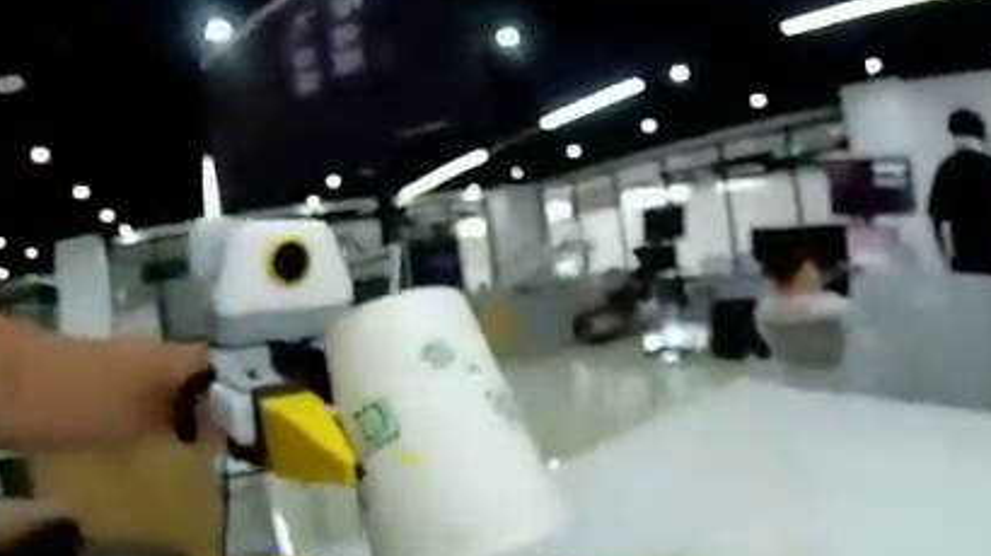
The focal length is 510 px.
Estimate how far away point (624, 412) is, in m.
3.558
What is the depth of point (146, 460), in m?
1.720
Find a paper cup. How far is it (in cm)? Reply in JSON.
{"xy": [458, 491], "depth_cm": 13.9}
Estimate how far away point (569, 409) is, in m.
3.839
